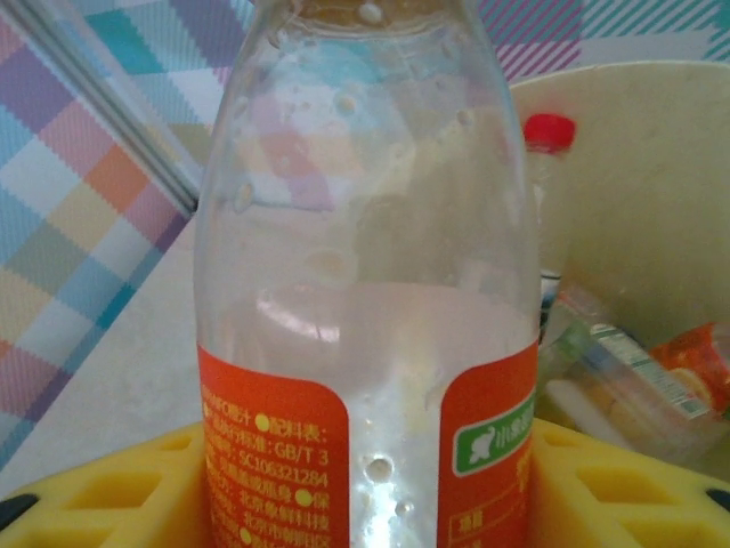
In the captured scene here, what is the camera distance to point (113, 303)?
0.803 metres

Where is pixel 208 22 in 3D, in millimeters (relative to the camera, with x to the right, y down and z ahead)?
(-175, -293, 514)

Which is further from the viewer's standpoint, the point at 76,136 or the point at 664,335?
the point at 76,136

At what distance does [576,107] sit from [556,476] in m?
0.275

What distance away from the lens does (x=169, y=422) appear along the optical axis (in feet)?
1.934

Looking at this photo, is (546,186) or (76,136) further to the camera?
(76,136)

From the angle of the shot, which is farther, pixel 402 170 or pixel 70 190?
pixel 70 190

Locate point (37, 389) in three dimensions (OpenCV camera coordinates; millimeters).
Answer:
(-517, 183, 711)

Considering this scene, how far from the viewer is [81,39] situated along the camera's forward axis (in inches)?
24.99

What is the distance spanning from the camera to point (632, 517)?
5.7cm

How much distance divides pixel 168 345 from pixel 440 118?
0.688m

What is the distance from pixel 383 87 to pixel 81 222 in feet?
2.656

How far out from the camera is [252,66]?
0.231 feet

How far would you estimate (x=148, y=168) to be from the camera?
32.09 inches

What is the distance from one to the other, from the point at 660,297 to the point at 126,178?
803mm

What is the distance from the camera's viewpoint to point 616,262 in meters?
0.367

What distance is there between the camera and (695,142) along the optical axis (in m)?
0.268

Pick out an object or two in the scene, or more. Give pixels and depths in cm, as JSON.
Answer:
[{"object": "orange-labelled bottle", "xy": [365, 287], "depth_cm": 5.9}]
